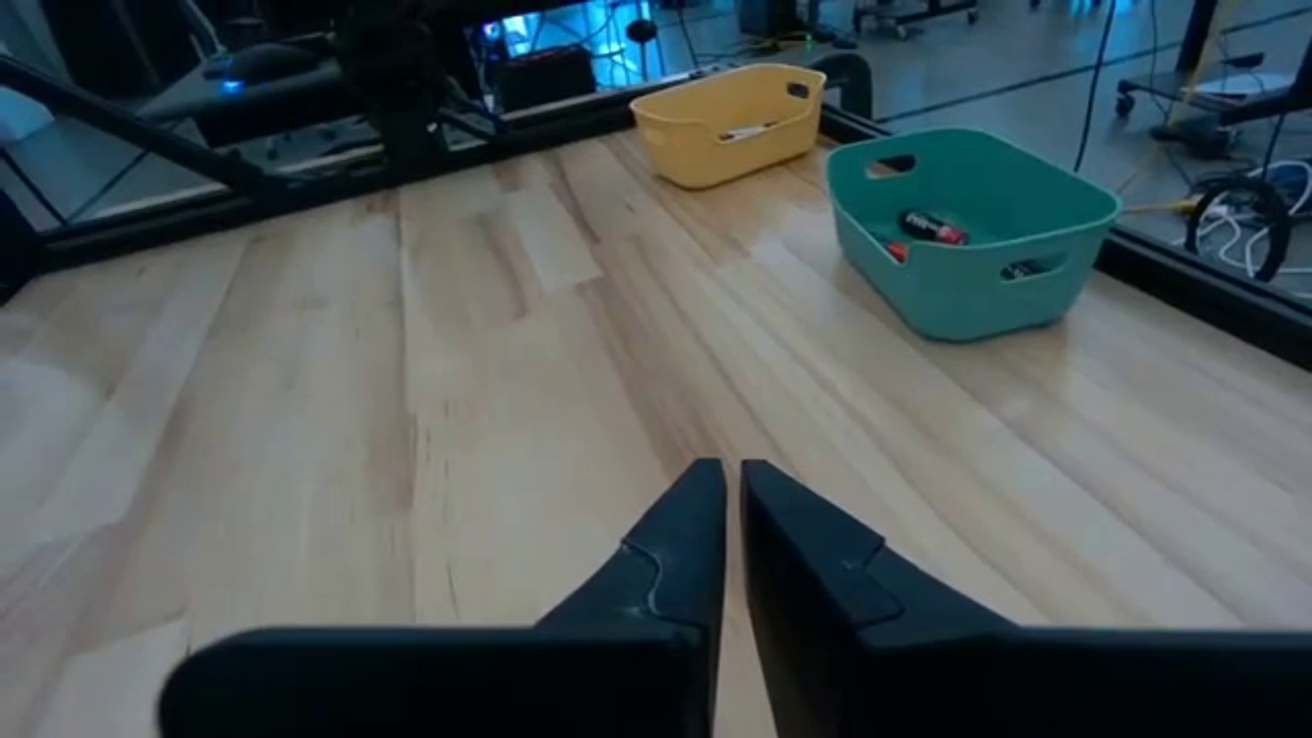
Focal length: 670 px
### With fingers that open to 10 inches, is the teal plastic bin at x=987, y=288 too wide for the gripper to close around it? Yes or no?
No

### Someone wants to drag the teal plastic bin at x=987, y=288 to the yellow plastic bin at x=767, y=105. Do they drag it right or left in the picture?
Left

### To be centred horizontally in the shot, must the battery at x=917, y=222 move to the right or to the left?
Left

### The yellow plastic bin at x=767, y=105 won't move. To reach it, does the teal plastic bin at x=987, y=288 go up or down in the image?
Up

